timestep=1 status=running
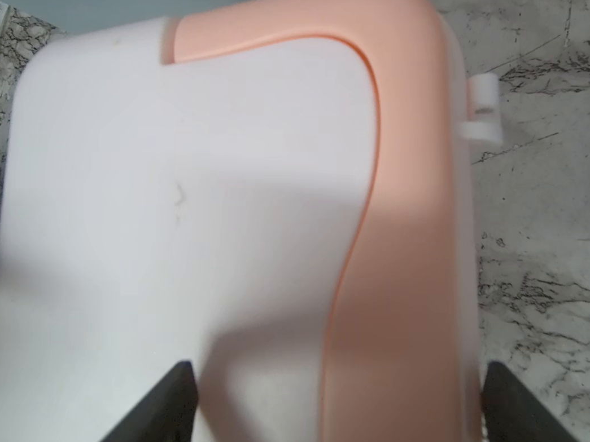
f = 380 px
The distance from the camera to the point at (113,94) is 119 millimeters.
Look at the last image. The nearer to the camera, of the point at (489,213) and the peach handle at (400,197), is the peach handle at (400,197).
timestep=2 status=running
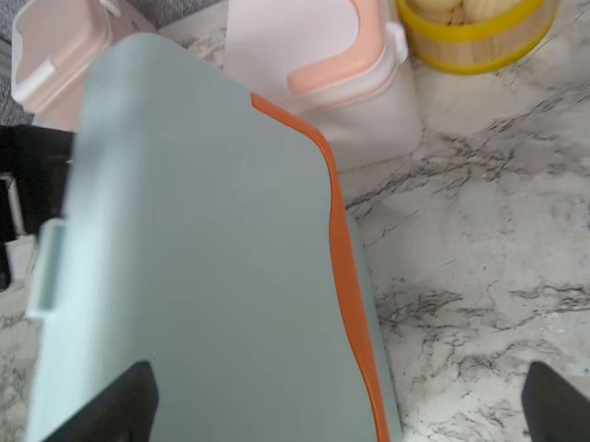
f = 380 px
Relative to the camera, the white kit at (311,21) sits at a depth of 309 millimeters.
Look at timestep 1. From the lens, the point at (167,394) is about 88 millimeters away.
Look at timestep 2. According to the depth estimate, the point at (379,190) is 404 millimeters from the camera.
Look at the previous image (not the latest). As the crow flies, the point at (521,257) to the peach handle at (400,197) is 159 millimeters.
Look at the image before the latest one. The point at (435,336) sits 80 millimeters from the camera.
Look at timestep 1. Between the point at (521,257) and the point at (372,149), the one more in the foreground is the point at (372,149).
